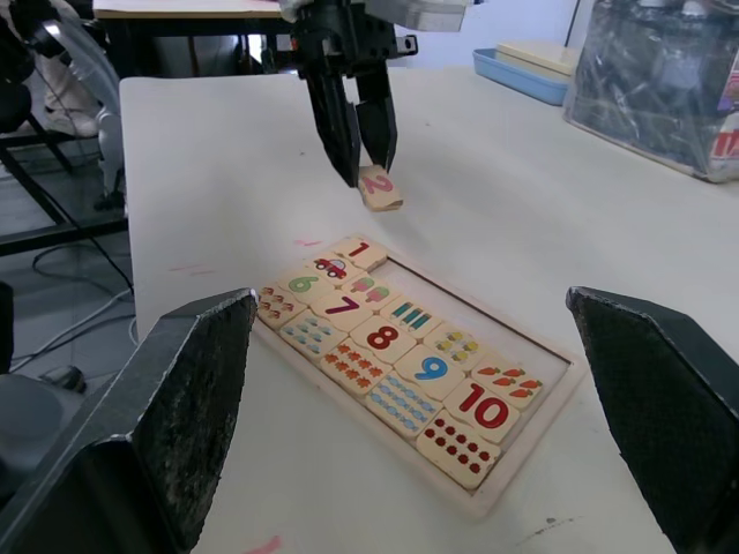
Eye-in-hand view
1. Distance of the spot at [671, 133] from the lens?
~51.2 cm
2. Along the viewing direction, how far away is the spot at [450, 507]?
~19.8 cm
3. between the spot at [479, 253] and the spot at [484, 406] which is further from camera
The spot at [479, 253]
